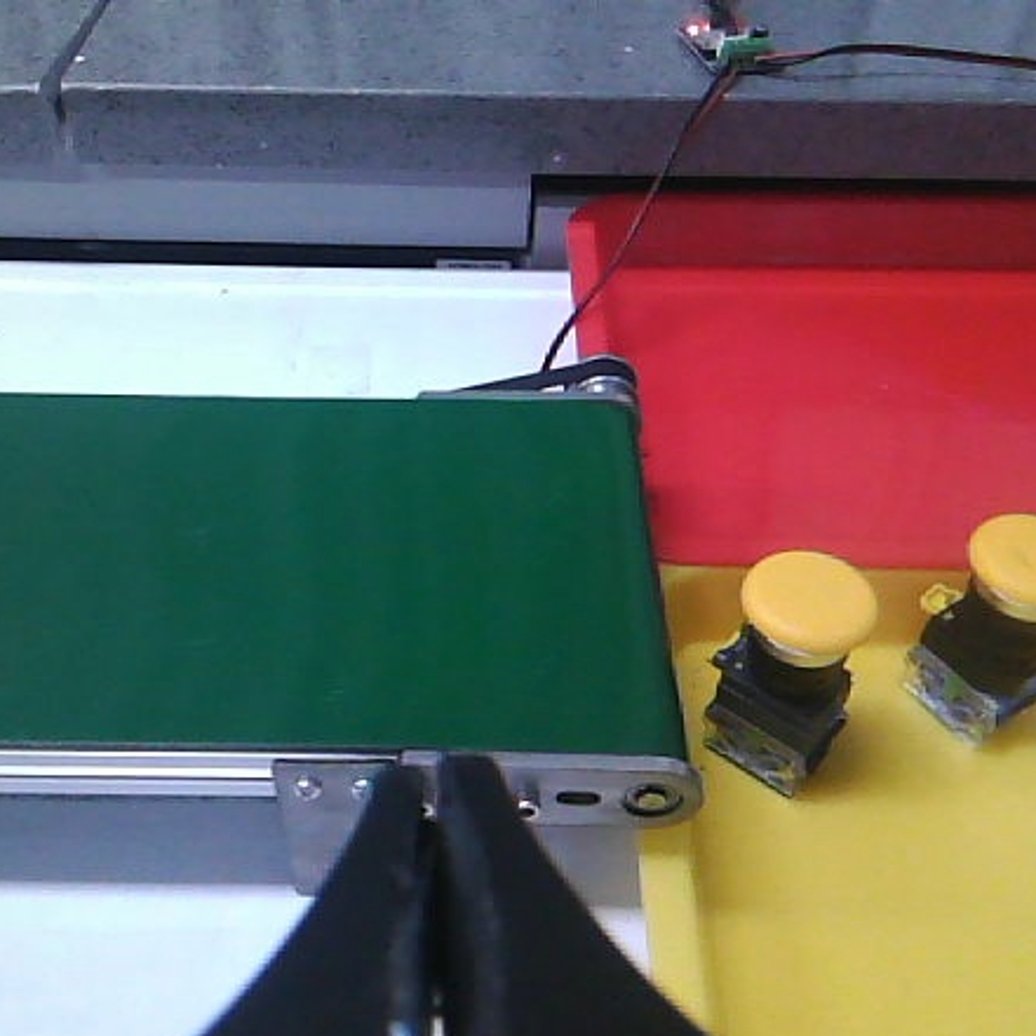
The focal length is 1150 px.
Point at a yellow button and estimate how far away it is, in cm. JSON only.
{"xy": [809, 604], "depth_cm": 33.4}
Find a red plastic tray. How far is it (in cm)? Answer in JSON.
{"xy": [877, 374], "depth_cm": 53.4}
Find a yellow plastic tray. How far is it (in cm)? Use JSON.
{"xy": [940, 938], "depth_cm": 34.3}
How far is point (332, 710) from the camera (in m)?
0.320
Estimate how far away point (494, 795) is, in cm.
10.3
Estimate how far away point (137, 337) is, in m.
0.565
